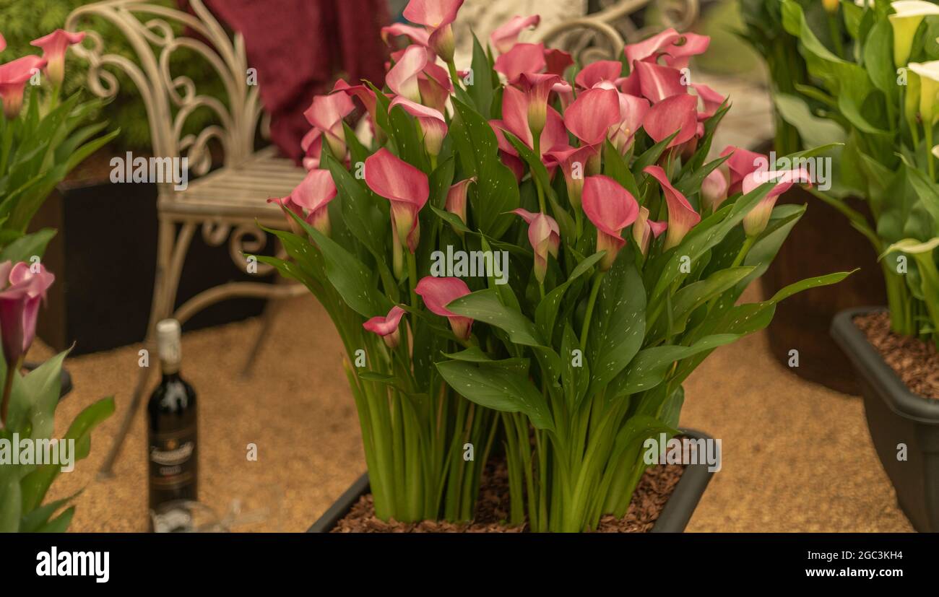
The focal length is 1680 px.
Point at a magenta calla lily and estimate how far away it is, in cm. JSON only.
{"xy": [399, 193], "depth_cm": 170.7}
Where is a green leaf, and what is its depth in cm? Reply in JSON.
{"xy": [497, 390], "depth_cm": 176.1}
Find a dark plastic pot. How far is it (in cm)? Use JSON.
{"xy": [662, 525], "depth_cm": 185.3}
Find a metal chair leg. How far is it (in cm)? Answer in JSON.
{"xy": [158, 312], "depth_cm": 286.6}
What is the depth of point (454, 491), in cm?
189.7
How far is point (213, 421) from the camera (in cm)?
307.1
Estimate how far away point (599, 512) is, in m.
1.874
